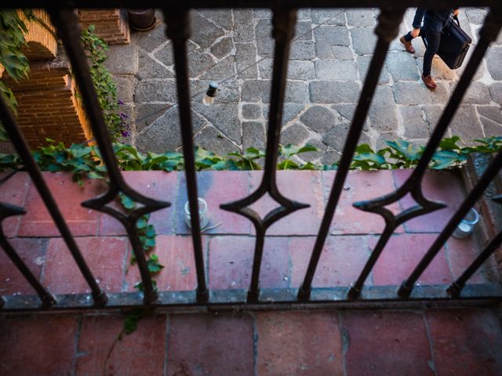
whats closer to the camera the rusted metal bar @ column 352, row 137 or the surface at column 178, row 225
the rusted metal bar @ column 352, row 137
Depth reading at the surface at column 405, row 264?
3.18 m
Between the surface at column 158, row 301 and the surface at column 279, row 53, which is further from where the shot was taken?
the surface at column 158, row 301
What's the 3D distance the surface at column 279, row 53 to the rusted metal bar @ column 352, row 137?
0.36 m
